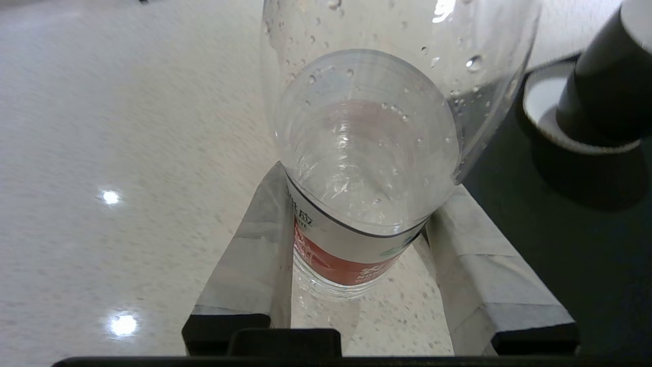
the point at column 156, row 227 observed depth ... 266mm.
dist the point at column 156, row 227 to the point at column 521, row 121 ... 338mm.
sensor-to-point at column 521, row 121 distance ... 302mm.
